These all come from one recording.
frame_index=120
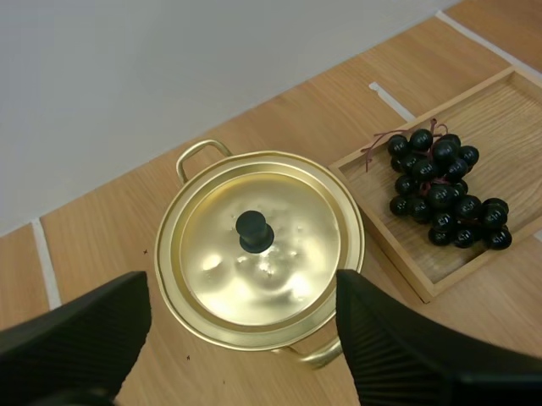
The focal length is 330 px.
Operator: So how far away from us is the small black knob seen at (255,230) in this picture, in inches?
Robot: 9.4 inches.
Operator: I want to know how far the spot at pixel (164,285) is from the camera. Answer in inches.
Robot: 10.1 inches.
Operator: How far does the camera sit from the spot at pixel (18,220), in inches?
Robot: 15.0 inches.
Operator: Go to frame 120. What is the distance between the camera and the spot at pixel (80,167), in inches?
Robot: 14.5 inches.
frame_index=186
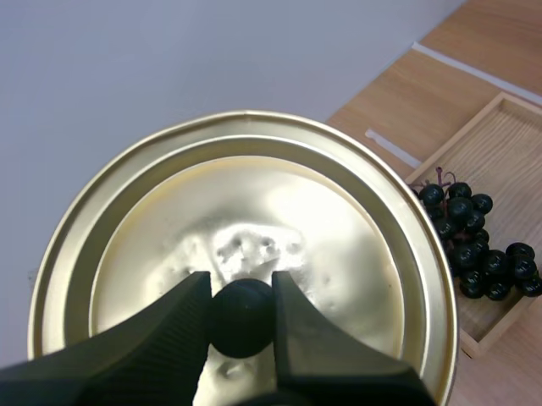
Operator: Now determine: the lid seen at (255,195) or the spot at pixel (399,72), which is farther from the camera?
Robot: The spot at pixel (399,72).
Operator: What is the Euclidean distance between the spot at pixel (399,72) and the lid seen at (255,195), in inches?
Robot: 16.1 inches.
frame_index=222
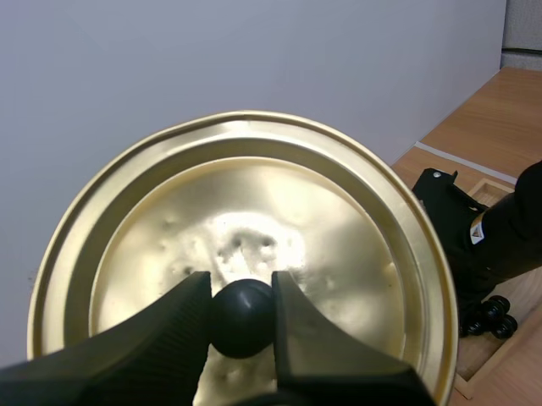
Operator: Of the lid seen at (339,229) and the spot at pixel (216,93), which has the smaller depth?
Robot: The lid seen at (339,229).
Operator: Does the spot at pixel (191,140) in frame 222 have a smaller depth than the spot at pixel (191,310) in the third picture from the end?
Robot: Yes.
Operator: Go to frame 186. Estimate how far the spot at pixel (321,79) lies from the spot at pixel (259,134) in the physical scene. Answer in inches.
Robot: 11.2 inches.
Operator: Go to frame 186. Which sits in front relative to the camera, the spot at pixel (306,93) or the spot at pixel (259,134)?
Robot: The spot at pixel (259,134).
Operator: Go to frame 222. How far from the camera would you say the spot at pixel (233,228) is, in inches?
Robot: 5.9 inches.
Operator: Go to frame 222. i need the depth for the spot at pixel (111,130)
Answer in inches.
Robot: 12.4 inches.
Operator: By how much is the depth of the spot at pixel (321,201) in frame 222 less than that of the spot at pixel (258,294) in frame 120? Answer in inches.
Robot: 3.6 inches.
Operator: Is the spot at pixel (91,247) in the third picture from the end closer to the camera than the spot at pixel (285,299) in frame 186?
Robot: No.
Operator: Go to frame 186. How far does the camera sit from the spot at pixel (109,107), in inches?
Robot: 9.9 inches.
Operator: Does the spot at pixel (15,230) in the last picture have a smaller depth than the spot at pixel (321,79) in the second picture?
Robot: Yes.
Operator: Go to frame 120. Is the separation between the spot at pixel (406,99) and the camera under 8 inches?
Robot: No.
